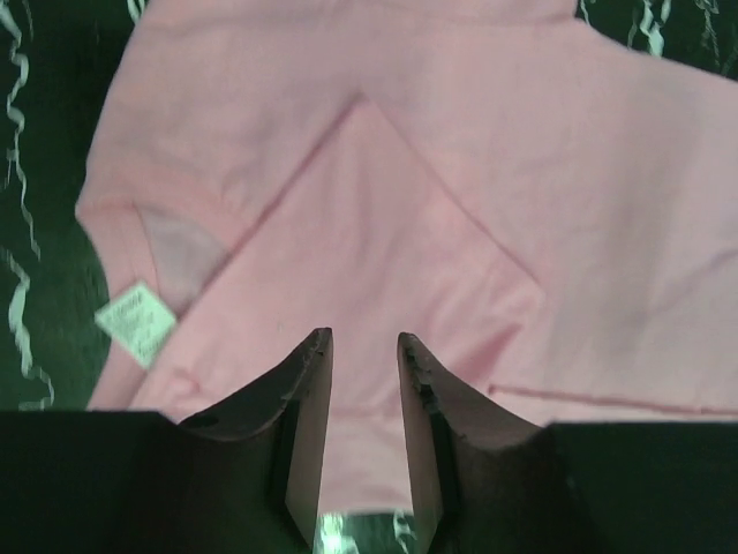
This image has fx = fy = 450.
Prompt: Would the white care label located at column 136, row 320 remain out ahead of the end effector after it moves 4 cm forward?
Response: Yes.

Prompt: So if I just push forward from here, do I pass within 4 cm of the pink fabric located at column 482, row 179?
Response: No.

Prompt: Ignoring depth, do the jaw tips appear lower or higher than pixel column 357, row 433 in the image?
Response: Higher.

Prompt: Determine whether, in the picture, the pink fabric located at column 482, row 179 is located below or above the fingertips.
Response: Above.

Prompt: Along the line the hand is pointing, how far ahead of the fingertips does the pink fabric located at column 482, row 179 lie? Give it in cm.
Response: 14.7

